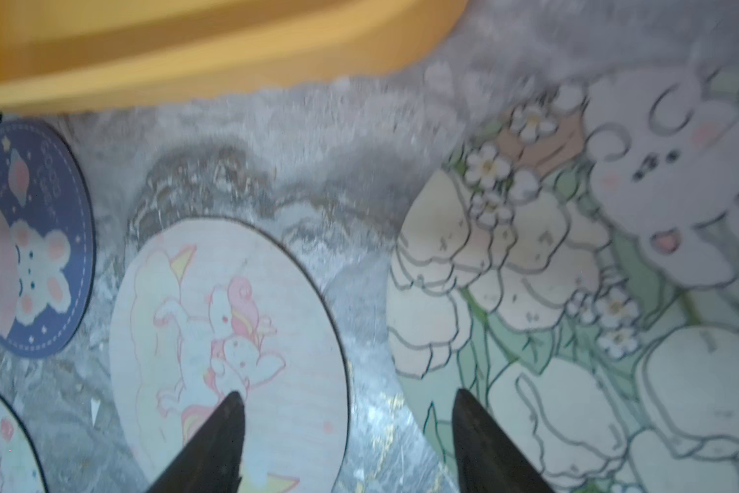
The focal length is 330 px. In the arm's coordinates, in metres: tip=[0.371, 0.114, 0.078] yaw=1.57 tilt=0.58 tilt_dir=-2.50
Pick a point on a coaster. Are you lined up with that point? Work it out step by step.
Coaster: at (221, 323)
Spot straight below the gripper: (407, 334)
Gap right in the picture ≈ -0.114 m
Gap up in the picture ≈ -0.008 m (measured in the arm's xy plane; from this camera angle, the point appears above the landing spot)
Picture right, in the arm's axes = (cos(yaw), sin(yaw)) = (cos(1.57), sin(1.57)) = (0.001, 1.000)
Picture up, in the arm's axes = (-sin(yaw), cos(yaw)) = (-1.000, 0.001)
Move = gap right * picture right + gap up * picture up = -0.114 * (0.001, 1.000) + (-0.008) * (-1.000, 0.001) = (0.008, -0.114) m
Goal = tip + move = (0.371, 0.114) + (0.008, -0.114) = (0.379, 0.000) m
Length of the move = sqrt(0.008^2 + (-0.114)^2) = 0.114 m
Lined up (within 0.02 m)? 0.114 >= 0.02, so no
